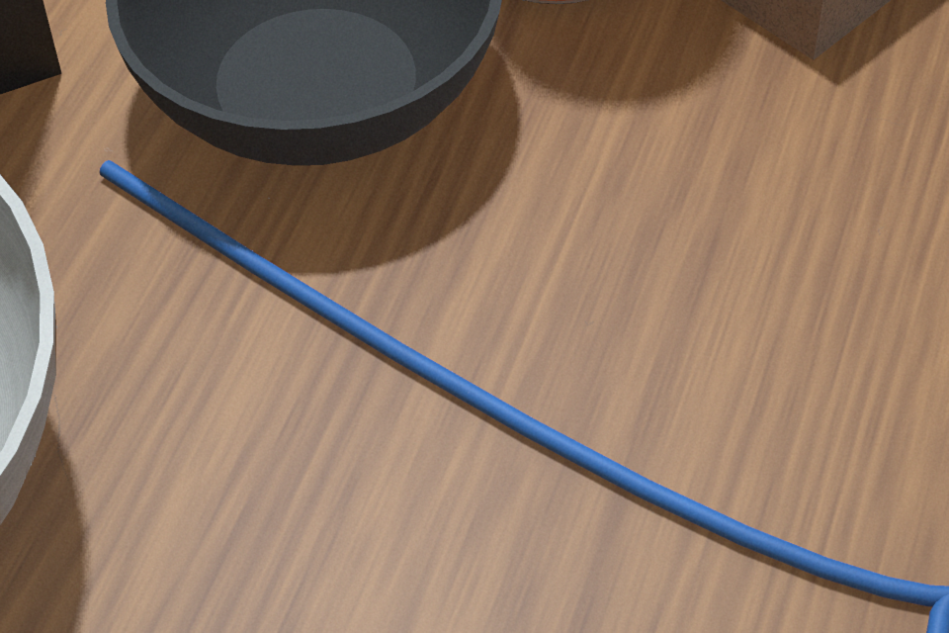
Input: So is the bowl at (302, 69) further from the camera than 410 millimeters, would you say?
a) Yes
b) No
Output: a)
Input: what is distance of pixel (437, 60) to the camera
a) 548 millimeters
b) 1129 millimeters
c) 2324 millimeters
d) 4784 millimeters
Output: a)
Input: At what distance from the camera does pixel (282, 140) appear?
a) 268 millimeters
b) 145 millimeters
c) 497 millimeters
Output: c)
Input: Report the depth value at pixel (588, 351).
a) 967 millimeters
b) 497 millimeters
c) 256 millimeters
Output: b)
